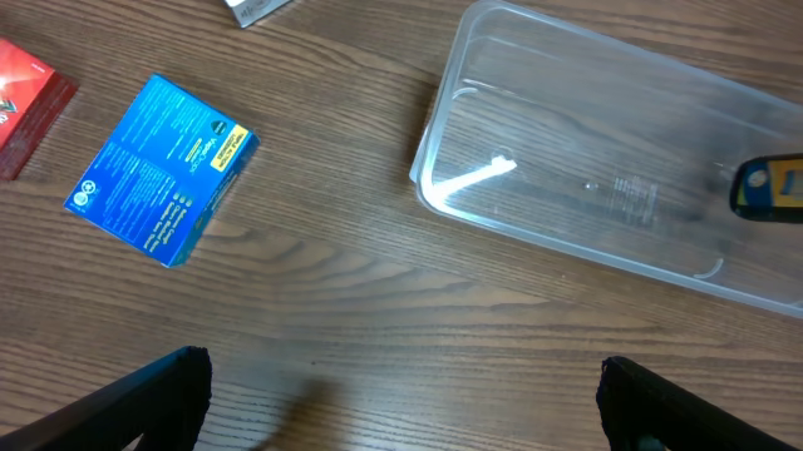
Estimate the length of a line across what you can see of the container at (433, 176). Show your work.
Actual span ≈ 19.4 cm
Edges: (600, 262), (667, 57)
Apparent span = √((667 - 600)² + (262 - 57)²) = 216 px
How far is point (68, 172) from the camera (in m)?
0.299
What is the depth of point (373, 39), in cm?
32.8
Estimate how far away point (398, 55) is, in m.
0.330
